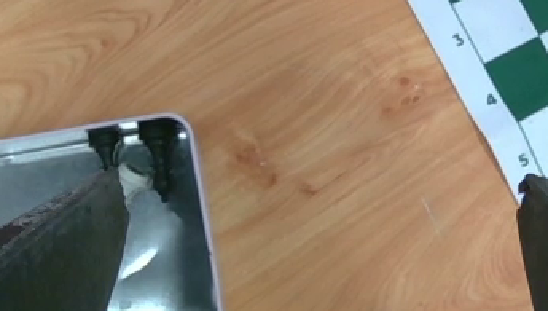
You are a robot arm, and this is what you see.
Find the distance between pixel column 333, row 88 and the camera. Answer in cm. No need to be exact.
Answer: 36
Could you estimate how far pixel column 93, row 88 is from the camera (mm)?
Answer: 361
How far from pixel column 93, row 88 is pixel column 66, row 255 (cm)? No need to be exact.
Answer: 25
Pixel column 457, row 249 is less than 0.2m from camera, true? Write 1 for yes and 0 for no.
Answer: 0
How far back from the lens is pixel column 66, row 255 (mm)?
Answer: 119
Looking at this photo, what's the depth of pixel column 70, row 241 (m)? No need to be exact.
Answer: 0.12
